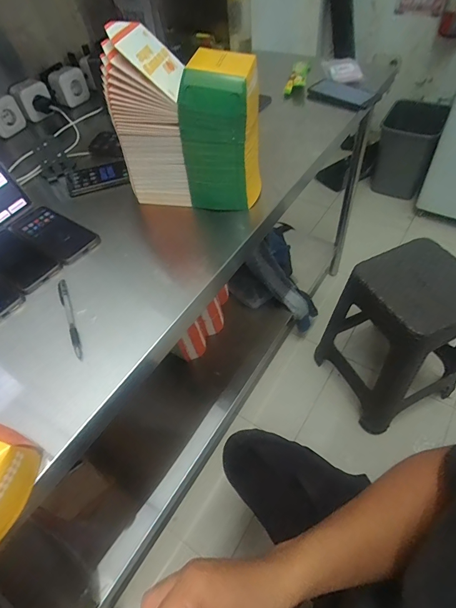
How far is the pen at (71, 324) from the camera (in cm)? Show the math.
Opposite edges: (60, 280), (80, 360)
True size parallel to the image plane ≈ 12.2 cm
Size in the image = √((80 − 60)² + (360 − 280)²) = 82 px
Focal length ≈ 370 px
Depth = focal length × true size ÷ size in the image = 370 × 12.2 ÷ 82 = 55.0 cm
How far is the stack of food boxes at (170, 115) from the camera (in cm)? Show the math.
Opposite edges: (140, 23), (140, 203)
True size parallel to the image plane ≈ 29.8 cm
Size in the image = 203 − 23 = 180 px
Depth = focal length × true size ÷ size in the image = 370 × 29.8 ÷ 180 = 61.3 cm
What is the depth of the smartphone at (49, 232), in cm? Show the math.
Opposite edges: (9, 226), (100, 241)
True size parallel to the image plane ≈ 16.6 cm
Size in the image = √((100 − 9)² + (241 − 226)²) = 92 px
Depth = focal length × true size ÷ size in the image = 370 × 16.6 ÷ 92 = 66.8 cm
